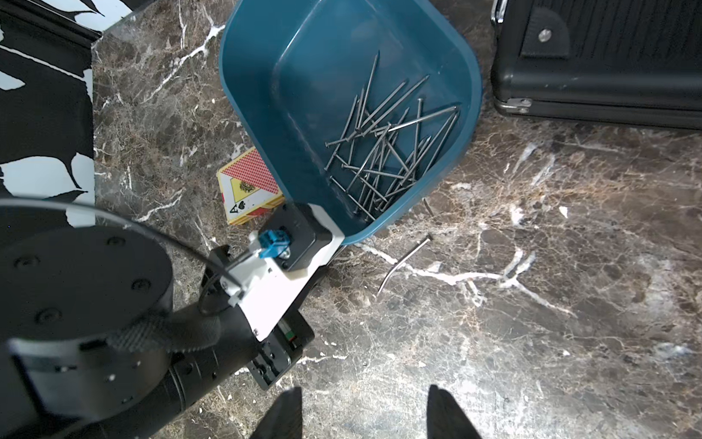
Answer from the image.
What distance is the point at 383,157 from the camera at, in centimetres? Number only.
27.1

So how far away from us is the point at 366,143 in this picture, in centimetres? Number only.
28.2

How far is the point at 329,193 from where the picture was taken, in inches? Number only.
11.5

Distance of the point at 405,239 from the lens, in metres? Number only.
0.264

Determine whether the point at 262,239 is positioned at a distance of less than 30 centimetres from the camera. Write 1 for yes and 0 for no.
1

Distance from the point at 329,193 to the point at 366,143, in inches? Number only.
2.3

